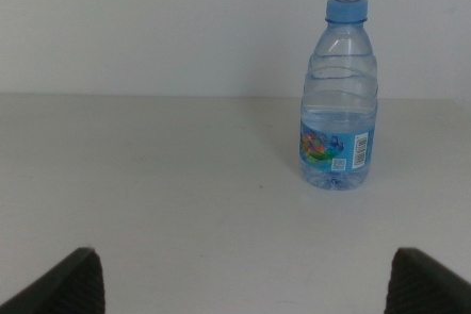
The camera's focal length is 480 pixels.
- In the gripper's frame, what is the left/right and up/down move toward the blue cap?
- 3.5 inches to the right / 1.8 inches up
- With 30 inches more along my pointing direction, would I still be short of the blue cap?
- no
